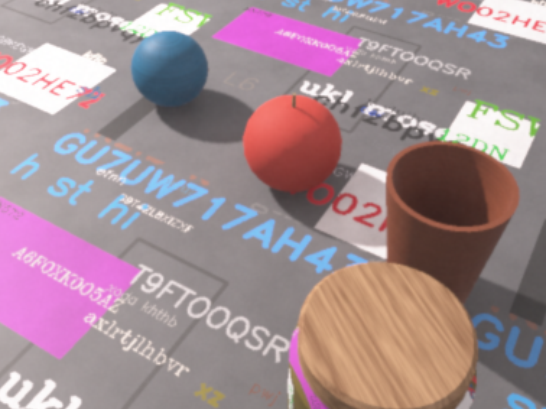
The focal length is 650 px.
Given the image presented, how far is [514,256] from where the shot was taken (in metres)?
0.408

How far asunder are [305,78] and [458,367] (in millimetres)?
349

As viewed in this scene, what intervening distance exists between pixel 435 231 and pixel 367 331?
83 millimetres

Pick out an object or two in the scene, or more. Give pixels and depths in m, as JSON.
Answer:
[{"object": "jar", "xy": [377, 393], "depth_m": 0.233}, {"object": "ball", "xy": [169, 68], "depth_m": 0.473}, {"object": "cup", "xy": [448, 200], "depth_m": 0.374}]

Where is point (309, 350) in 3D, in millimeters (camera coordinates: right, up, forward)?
(14, -53, 245)

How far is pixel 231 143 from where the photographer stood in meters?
0.484

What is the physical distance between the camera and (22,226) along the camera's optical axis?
16.74 inches

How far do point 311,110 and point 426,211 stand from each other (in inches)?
3.84

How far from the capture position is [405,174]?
0.357 metres

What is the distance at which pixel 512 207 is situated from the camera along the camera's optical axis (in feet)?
1.048

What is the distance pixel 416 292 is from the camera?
0.263 metres

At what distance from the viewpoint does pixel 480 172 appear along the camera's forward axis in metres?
0.353

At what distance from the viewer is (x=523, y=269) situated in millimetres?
401

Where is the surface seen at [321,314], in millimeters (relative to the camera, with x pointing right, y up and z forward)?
(19, -42, 256)
